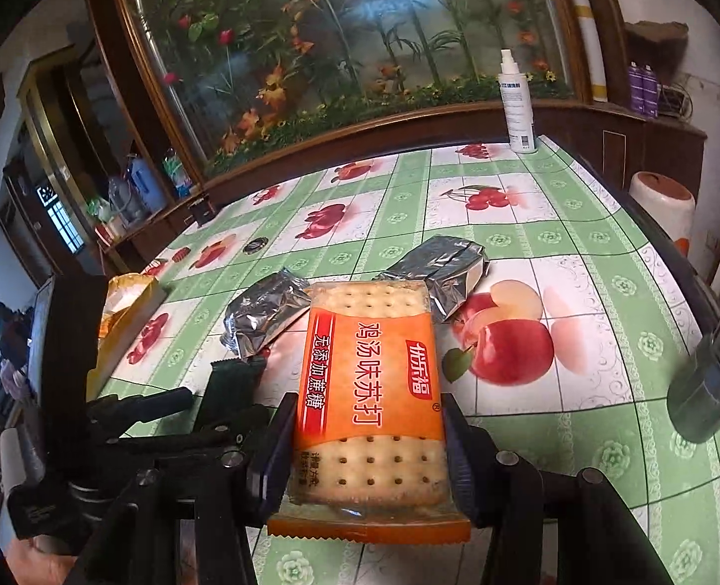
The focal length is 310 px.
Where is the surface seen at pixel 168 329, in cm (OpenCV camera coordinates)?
(-23.4, 4.1, 32.2)

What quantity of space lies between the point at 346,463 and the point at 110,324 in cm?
39.8

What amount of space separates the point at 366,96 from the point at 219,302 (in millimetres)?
1118

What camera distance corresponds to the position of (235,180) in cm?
132.4

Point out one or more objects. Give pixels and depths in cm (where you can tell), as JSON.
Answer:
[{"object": "orange cracker packet", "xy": [369, 396], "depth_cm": 10.6}, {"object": "grey flashlight", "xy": [718, 366]}]

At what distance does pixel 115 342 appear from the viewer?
31.1cm

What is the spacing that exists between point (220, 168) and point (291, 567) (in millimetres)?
1608

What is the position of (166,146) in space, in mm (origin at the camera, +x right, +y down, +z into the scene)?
(-1090, -855, 1346)

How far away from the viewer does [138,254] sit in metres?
1.827

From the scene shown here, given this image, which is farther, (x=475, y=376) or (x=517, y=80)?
(x=517, y=80)

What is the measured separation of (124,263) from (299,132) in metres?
1.609

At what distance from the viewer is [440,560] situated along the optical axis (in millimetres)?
92

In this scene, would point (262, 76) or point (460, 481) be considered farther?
point (262, 76)

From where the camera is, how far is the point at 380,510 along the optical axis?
0.077 meters

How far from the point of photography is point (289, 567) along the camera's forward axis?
10.5 cm

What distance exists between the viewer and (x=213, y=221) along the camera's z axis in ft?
2.043

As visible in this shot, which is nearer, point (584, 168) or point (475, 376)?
point (475, 376)

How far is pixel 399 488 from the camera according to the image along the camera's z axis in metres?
0.082
